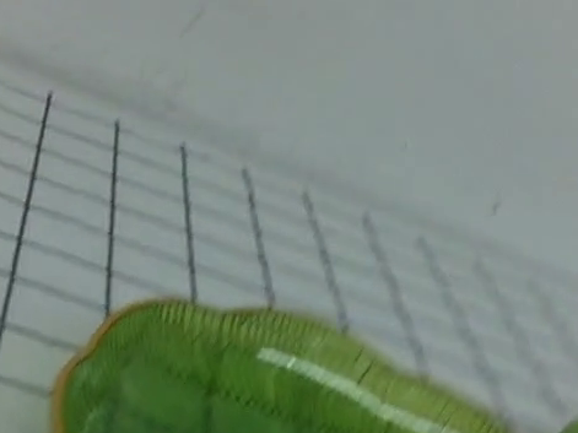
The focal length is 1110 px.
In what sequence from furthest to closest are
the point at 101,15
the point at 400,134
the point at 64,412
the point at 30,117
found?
1. the point at 400,134
2. the point at 101,15
3. the point at 30,117
4. the point at 64,412

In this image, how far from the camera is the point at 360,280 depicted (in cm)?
70.6

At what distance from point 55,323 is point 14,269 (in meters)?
0.041

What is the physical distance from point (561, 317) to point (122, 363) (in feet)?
1.512

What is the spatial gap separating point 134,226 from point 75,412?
22.3 cm

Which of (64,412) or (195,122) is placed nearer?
(64,412)

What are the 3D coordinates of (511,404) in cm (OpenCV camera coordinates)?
(13.0, 11.0, 65.3)

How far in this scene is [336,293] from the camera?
671mm

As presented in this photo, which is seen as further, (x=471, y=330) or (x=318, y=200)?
(x=318, y=200)

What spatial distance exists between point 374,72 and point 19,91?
9.73 inches

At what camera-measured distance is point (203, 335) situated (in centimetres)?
47.8

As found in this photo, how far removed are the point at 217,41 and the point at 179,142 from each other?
2.92 inches

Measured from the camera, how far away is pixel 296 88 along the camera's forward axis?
787 millimetres

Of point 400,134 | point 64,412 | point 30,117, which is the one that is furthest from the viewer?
point 400,134

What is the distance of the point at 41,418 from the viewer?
1.413 feet

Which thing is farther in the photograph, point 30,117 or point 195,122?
point 195,122

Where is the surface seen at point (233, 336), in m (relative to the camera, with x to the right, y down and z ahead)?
(-0.024, 0.053, 0.486)

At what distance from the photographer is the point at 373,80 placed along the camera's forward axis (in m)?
0.791

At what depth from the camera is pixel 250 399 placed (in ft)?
1.604

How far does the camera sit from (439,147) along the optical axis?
32.26 inches

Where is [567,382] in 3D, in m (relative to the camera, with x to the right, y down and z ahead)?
(0.179, 0.107, 0.724)

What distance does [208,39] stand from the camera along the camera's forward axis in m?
0.763

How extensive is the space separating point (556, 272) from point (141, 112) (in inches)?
13.51
